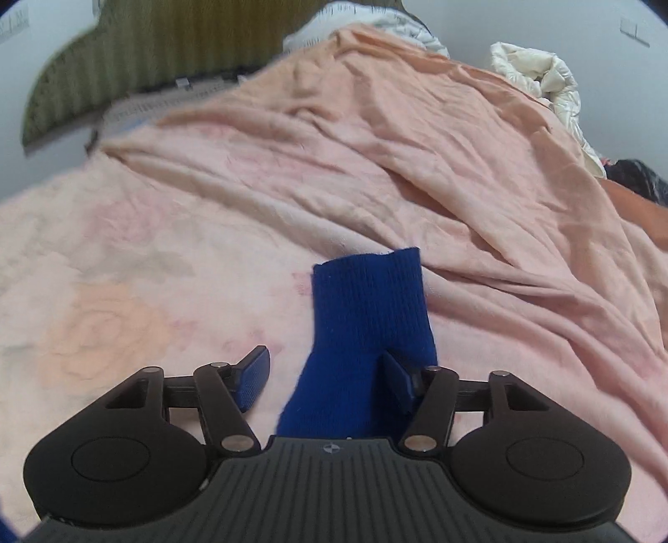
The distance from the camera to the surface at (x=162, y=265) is 7.4 inches.
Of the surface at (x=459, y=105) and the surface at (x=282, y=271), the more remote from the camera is the surface at (x=459, y=105).
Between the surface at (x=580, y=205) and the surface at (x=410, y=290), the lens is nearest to the surface at (x=410, y=290).
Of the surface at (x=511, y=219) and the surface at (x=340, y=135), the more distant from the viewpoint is the surface at (x=340, y=135).
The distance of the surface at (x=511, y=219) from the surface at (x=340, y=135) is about 7.2 inches.
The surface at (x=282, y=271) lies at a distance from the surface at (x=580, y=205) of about 10.8 inches.
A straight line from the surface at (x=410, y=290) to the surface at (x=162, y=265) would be 6.2 inches long.
